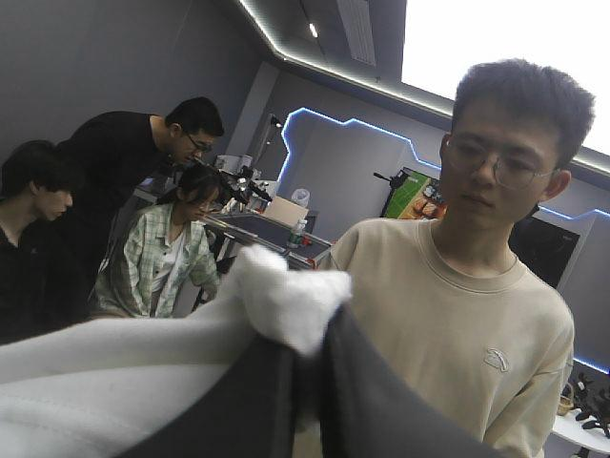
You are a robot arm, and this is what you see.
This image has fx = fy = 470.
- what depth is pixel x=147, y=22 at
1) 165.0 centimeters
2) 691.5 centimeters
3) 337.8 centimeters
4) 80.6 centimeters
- 3
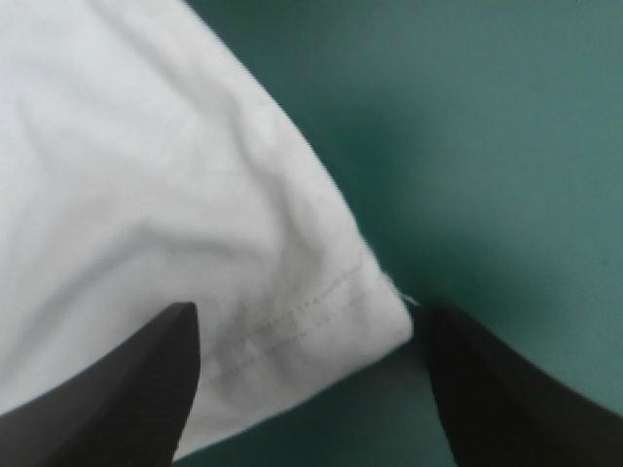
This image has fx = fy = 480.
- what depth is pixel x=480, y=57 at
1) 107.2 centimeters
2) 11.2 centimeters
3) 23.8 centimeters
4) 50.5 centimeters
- 2
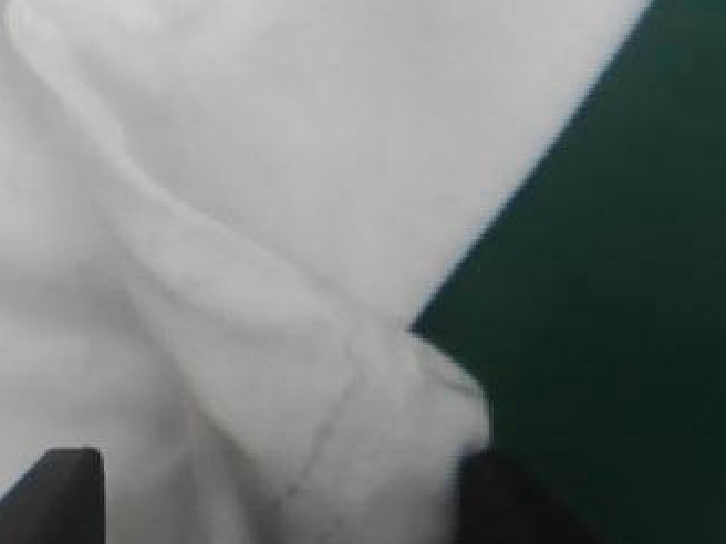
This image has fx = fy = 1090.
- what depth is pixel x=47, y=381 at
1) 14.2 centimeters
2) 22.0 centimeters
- 1
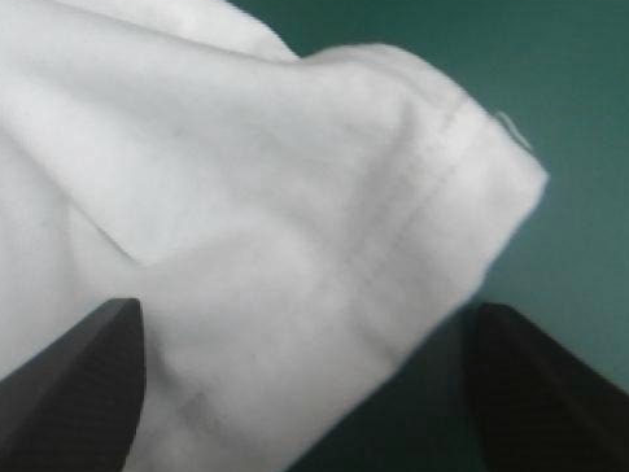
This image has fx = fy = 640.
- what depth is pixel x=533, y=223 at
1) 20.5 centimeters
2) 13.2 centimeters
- 2
